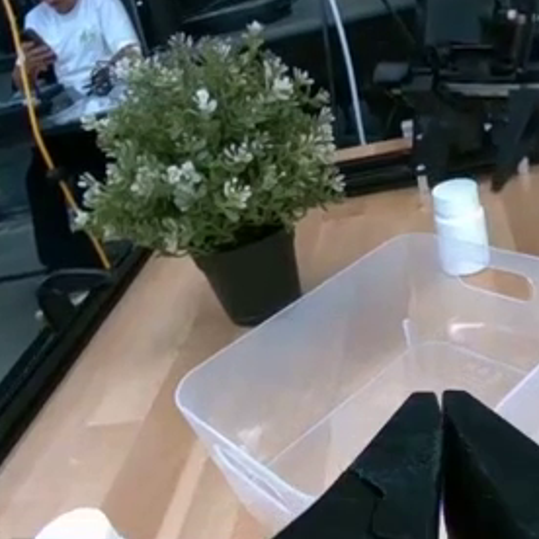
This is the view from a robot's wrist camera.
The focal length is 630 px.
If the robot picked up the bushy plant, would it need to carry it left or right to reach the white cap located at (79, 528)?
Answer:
Left.
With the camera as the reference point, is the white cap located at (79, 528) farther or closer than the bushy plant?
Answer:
Closer.
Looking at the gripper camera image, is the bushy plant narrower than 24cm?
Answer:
Yes.
